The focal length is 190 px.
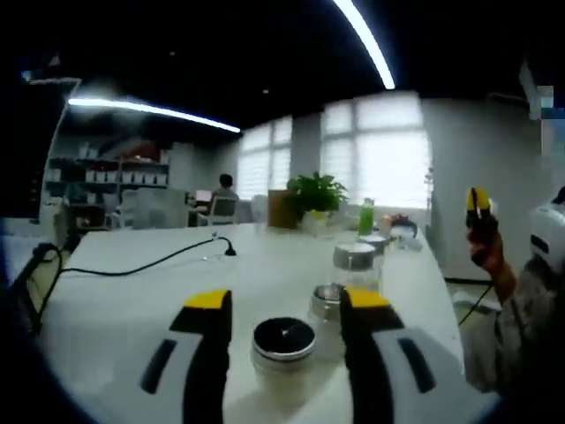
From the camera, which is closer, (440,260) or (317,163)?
(440,260)

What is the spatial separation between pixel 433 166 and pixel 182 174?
220.23 inches

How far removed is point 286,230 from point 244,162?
11.898 feet

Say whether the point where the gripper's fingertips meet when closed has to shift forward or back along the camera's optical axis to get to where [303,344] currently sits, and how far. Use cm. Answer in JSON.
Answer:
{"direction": "back", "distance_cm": 2.7}

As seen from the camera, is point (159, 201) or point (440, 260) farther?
point (440, 260)

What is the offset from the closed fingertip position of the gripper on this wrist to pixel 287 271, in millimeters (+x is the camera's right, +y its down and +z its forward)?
(3, 107, 329)

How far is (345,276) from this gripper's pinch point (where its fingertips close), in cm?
11.5

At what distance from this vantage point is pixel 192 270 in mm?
393

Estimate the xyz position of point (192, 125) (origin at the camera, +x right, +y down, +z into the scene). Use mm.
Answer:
(-2563, -2255, 4126)

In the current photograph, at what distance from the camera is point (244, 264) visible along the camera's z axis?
488 millimetres

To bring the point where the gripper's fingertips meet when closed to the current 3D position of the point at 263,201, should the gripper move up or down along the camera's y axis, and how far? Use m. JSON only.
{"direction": "up", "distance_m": 0.107}

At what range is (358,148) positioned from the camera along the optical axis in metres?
2.521

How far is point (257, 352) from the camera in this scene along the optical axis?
0.316ft

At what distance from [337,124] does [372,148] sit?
2.425ft

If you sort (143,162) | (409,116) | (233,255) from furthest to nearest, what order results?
(143,162) > (409,116) > (233,255)

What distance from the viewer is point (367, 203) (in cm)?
84.5

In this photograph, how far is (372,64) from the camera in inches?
71.44

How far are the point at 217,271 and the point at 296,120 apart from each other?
136.43 inches

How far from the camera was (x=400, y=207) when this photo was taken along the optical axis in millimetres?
2125

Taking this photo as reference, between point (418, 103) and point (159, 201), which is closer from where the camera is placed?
point (159, 201)

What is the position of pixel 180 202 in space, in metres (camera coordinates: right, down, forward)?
(-0.860, -0.057, 1.313)

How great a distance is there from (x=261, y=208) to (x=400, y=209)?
1.868 meters

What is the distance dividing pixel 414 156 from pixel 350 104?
1.354 m

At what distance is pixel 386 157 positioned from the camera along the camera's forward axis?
224.2 cm

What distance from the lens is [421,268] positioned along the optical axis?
43.0 cm

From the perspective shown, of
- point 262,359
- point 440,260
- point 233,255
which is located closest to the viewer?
point 262,359

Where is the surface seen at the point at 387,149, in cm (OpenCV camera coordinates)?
(140.9, -84.1, 221.6)
